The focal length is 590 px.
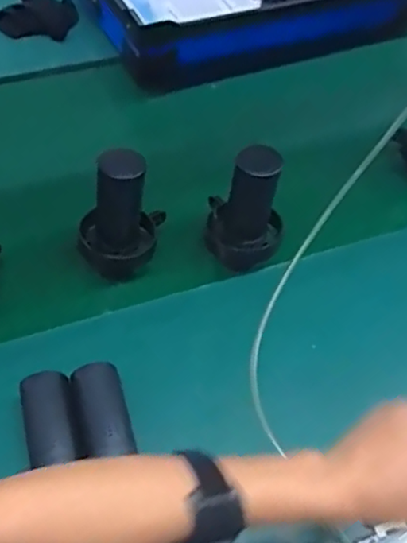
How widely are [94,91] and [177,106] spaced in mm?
146

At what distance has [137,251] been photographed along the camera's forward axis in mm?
747

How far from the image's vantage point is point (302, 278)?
2.582ft

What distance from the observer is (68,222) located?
77.9 cm

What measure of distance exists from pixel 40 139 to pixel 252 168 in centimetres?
52.3

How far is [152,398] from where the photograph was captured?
0.642 metres

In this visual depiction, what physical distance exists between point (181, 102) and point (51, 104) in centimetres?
23.4

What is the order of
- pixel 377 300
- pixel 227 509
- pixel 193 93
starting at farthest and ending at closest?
pixel 193 93 → pixel 377 300 → pixel 227 509

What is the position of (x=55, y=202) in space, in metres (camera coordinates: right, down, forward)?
(-0.198, -0.090, 0.782)

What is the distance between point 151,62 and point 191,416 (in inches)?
25.47

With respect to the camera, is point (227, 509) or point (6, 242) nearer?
point (227, 509)

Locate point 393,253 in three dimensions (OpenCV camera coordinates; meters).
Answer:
(0.258, -0.021, 0.861)

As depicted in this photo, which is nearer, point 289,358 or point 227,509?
point 227,509

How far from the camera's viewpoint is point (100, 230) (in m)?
0.722

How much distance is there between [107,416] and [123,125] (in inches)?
23.59

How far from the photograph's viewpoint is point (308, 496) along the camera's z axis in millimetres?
375

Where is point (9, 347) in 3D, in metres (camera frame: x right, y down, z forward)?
(-0.228, 0.090, 0.666)

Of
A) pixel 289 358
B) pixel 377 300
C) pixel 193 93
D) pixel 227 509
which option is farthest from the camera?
pixel 193 93

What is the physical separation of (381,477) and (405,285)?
1.641 ft

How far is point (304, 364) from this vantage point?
2.384 feet

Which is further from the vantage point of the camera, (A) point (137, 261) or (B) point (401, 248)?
(B) point (401, 248)

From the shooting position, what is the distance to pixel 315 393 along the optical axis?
71.1 centimetres

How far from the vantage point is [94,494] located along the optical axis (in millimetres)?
336
